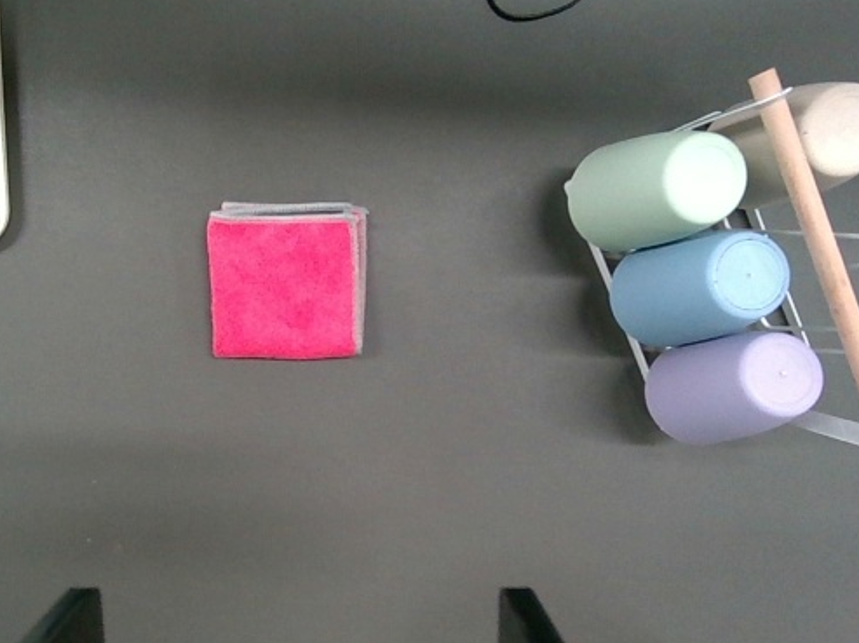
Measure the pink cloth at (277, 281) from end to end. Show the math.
Actual span: about 12.1 cm
Endpoints: (211, 281), (365, 281)
Span in the image = 365 - 211 = 154 px
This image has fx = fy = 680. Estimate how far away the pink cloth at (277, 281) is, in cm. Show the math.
Distance from the camera = focal length * actual span / span in the image = 680 * 12.1 / 154 = 53.4 cm
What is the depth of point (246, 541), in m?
0.580
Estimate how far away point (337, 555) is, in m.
0.581
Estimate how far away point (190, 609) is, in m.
0.589
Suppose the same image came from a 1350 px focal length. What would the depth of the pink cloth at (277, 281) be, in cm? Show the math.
Distance from the camera = focal length * actual span / span in the image = 1350 * 12.1 / 154 = 106.1 cm
